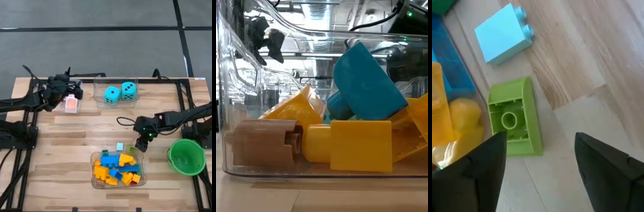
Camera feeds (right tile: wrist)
how far up or down should you move the gripper, in its own frame, to line up on the pale blue brick @ (504, 33), in cm?
Answer:
up by 5.7 cm
Please report the distance between the fingertips and the green brick @ (514, 121). Answer in cm.
Answer:
roughly 4.1 cm
How far in the gripper's pointing direction does the pale blue brick @ (504, 33) lie beyond the fingertips, in cm?
Answer:
roughly 6.5 cm
side-to-side offset of the pale blue brick @ (504, 33) from fingertips
Answer in cm.
Answer:
left by 2.6 cm
